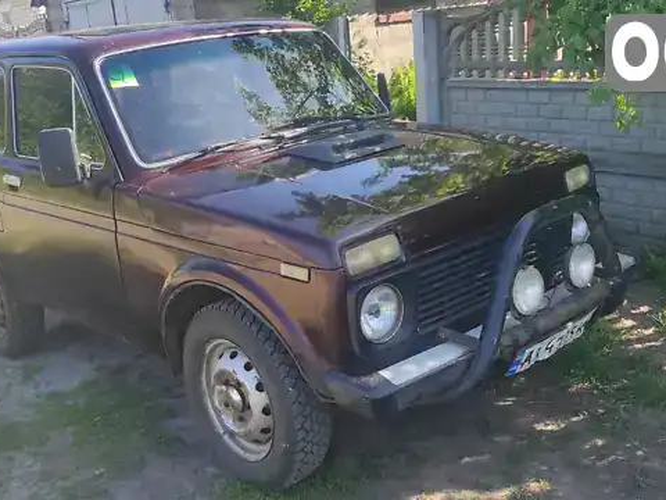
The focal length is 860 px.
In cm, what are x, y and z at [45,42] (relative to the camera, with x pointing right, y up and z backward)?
(-151, 109, -446)

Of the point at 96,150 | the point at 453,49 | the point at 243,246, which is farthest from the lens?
the point at 453,49

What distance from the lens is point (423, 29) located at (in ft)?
24.0

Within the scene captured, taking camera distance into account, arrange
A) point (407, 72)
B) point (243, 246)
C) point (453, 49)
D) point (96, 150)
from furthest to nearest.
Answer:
point (407, 72), point (453, 49), point (96, 150), point (243, 246)

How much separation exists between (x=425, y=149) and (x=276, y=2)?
816 cm

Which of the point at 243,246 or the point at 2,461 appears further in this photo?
the point at 2,461

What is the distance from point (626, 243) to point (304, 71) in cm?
302

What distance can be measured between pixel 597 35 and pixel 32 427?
3.46m

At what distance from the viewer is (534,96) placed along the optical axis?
6658 mm

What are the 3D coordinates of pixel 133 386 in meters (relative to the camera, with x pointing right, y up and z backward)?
(-1.16, -0.79, -4.94)

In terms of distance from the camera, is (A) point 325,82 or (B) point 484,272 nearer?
(B) point 484,272

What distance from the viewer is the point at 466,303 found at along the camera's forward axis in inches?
136

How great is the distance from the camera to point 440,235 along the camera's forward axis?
130 inches

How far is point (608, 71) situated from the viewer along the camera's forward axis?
409 cm

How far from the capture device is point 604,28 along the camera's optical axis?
385 cm

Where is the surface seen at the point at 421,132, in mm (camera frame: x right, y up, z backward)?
(449, 598, -4379)

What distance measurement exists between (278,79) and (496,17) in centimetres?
296

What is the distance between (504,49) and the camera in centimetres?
686

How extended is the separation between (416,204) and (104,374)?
270 centimetres

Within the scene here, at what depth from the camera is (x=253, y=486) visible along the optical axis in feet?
12.2

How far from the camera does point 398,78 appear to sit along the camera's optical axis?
1089 cm

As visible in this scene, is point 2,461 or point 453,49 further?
point 453,49

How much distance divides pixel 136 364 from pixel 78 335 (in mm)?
804
